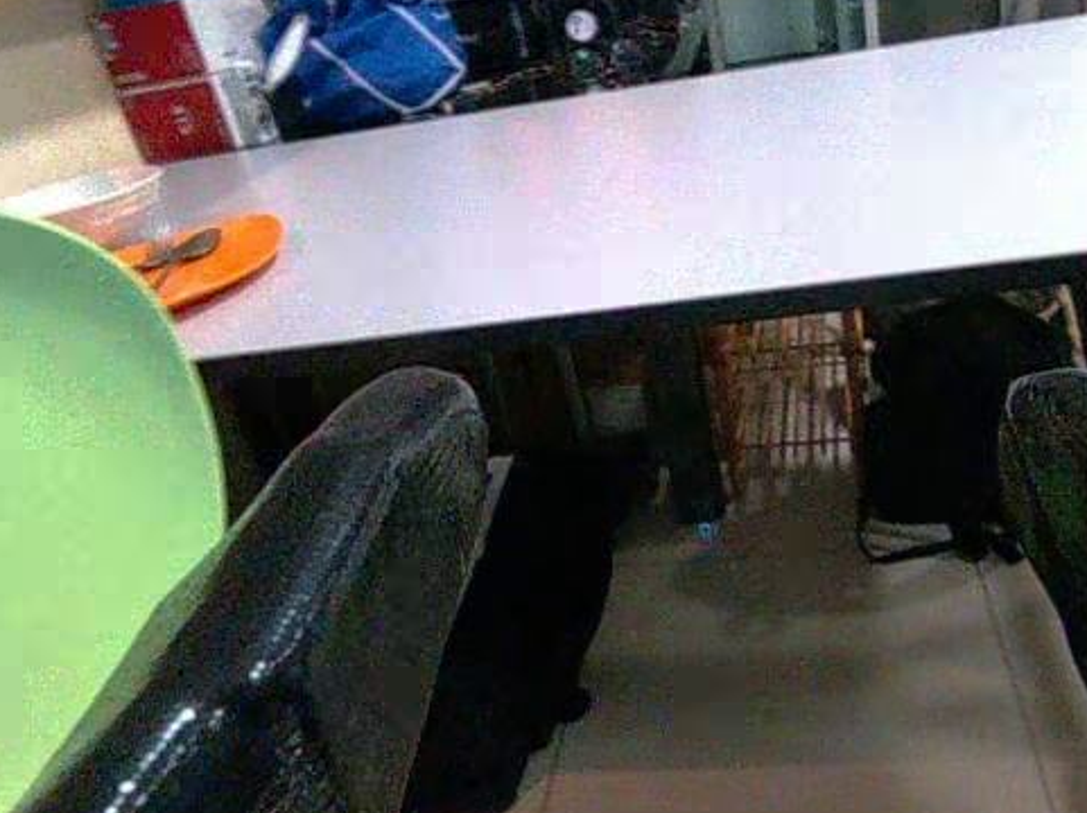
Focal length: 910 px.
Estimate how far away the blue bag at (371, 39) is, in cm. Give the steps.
True span ~ 25.9 cm
Edges: (263, 47), (455, 33)
Span in pixels = sqrt((455 - 263)**2 + (47 - 33)**2) = 193 px
Distance from the camera = focal length * true span / span in pixels = 910 * 25.9 / 193 = 122.1 cm
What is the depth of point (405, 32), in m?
1.254
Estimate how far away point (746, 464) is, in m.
1.479
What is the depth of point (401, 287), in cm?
58.3
